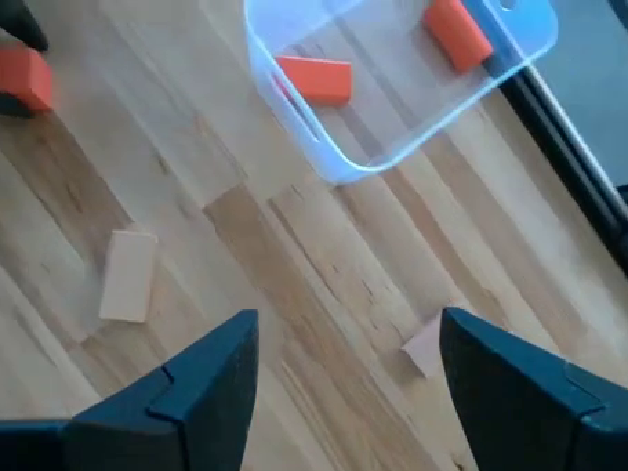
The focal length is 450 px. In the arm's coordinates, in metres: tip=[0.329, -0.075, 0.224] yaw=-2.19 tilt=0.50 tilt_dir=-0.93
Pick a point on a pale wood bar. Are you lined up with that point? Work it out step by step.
Pale wood bar: pixel (129, 274)
Spot straight below the gripper: (273, 310)
Offset right in the image ~ -0.103 m
Offset up in the image ~ 0.025 m
Image right, in the arm's axes = (cos(yaw), sin(yaw)) = (cos(-2.19), sin(-2.19)) = (-0.580, -0.814)
Image up, in the arm's axes = (-sin(yaw), cos(yaw)) = (0.814, -0.580)
Move = offset right * image right + offset up * image up = -0.103 * (-0.580, -0.814) + 0.025 * (0.814, -0.580) = (0.080, 0.069) m
Target = tip + move = (0.329, -0.075) + (0.080, 0.069) = (0.409, -0.006) m
Length of the move = sqrt(0.080**2 + 0.069**2) = 0.106 m
Lined up (within 0.02 m)? 0.106 >= 0.02, so no
